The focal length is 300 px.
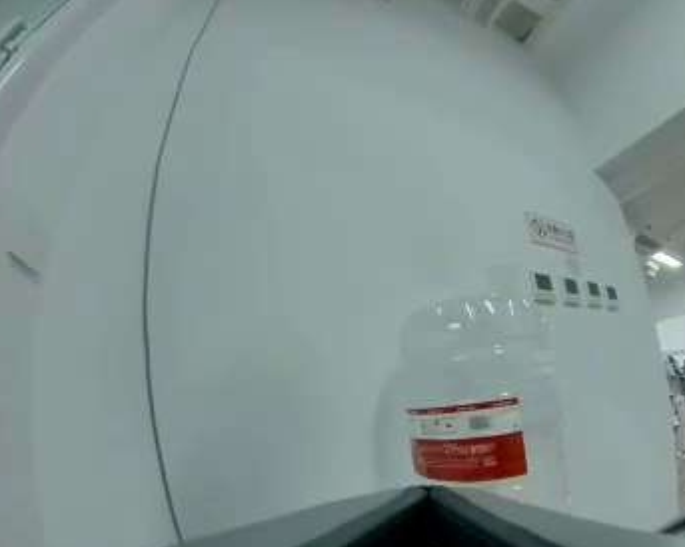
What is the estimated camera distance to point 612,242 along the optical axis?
3.152 ft

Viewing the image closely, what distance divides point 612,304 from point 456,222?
2.311 feet

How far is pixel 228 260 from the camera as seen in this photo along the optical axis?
1.855 feet

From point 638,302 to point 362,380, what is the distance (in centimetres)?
125.0

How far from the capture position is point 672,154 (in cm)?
93.5

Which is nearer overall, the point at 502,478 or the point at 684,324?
the point at 502,478

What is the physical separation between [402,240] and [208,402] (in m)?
0.489

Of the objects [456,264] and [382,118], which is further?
[382,118]

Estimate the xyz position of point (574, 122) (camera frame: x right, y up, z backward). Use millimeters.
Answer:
(1170, 902, -1300)

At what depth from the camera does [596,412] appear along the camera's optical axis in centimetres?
60.1

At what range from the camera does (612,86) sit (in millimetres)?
1092

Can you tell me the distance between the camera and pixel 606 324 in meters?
0.756

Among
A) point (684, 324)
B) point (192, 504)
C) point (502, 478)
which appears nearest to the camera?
point (502, 478)

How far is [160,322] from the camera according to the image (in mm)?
497

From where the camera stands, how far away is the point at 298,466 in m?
0.437

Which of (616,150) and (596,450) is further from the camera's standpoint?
(616,150)

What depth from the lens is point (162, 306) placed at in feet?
1.669

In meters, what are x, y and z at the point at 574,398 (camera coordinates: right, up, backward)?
(0.617, -0.321, -0.602)

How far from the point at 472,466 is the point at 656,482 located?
1127 mm

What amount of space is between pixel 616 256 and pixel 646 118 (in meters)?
0.720

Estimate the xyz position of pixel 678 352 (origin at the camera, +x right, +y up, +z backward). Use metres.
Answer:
(6.865, -1.271, -3.647)

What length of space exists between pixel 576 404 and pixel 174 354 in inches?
36.87

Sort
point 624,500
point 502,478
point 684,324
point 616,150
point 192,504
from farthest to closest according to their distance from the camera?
point 684,324 > point 616,150 > point 624,500 > point 192,504 > point 502,478
